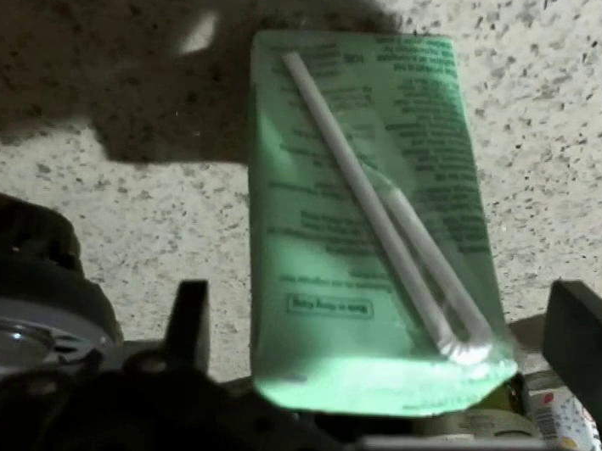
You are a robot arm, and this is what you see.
(1) Any green box in view?
Solution: Yes
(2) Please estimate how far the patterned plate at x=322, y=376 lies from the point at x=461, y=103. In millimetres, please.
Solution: Patterned plate not found
